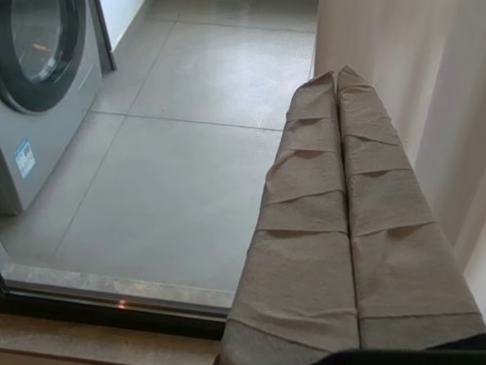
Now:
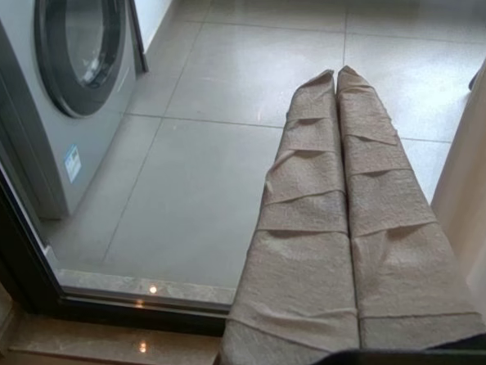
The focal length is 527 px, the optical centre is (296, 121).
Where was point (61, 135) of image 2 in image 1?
[10, 132]
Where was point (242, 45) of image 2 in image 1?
[213, 44]
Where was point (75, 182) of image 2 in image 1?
[28, 178]
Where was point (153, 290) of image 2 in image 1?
[100, 285]
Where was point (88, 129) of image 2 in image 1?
[43, 126]
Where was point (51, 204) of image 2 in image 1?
[4, 200]
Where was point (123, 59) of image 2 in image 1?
[83, 57]
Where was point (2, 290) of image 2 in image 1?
out of view
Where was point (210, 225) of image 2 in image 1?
[163, 223]
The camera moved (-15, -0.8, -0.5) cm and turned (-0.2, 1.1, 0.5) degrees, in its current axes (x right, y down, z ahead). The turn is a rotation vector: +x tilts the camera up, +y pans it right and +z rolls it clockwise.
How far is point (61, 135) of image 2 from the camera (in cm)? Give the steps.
Same point in image 1: (10, 132)
Lens distortion: small
Corrected for the turn = (10, 132) rotated by (0.2, -1.1, -0.5) degrees = (-3, 133)
Disparity in x = -3 - 61 = -64 px
Pixels from centre = -3 - 296 = -299 px
Depth = (focal length * move right - pixels from centre * move ahead) / disparity = (527 * (-15) - (-299) * (-0.5)) / (-64) = (-7905 - 149.5) / (-64) = -8054.5 / (-64) = 125.9 cm
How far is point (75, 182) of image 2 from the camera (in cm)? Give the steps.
Same point in image 1: (28, 178)
Lens distortion: small
Corrected for the turn = (28, 178) rotated by (0.2, -1.1, -0.5) degrees = (16, 179)
Disparity in x = 16 - 75 = -59 px
Pixels from centre = 16 - 296 = -280 px
Depth = (focal length * move right - pixels from centre * move ahead) / disparity = (527 * (-15) - (-280) * (-0.5)) / (-59) = (-7905 - 140) / (-59) = -8045 / (-59) = 136.4 cm
